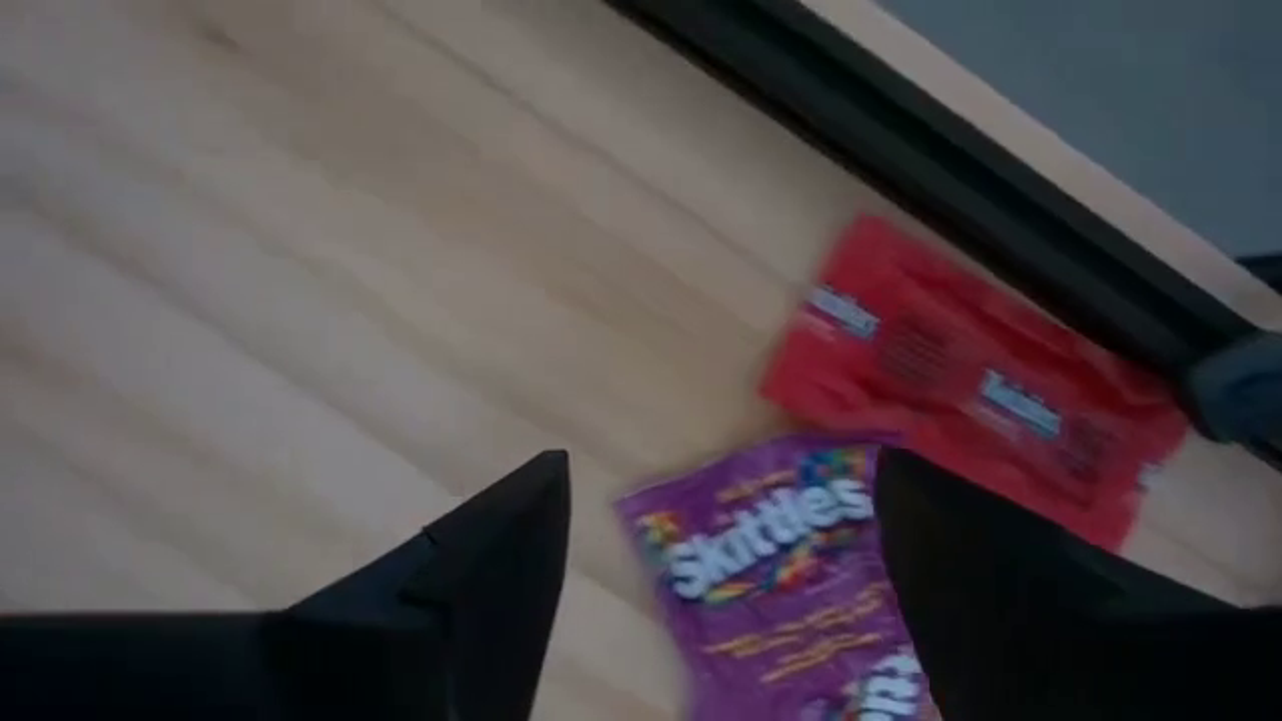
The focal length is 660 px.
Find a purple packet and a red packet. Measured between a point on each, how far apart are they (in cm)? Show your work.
Purple packet: pixel (754, 529), depth ≈ 17.1 cm
Red packet: pixel (924, 357), depth ≈ 17.6 cm
Gap in the image plane ≈ 6.5 cm
Depth gap = 17.6 - 17.1 = 0.5 cm
Distance = sqrt(gap in the image plane^2 + depth gap^2) = sqrt(6.5^2 + 0.5^2) = 6.5 cm
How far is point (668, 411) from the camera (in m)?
0.180
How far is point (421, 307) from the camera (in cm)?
17.7
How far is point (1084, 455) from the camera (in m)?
0.179
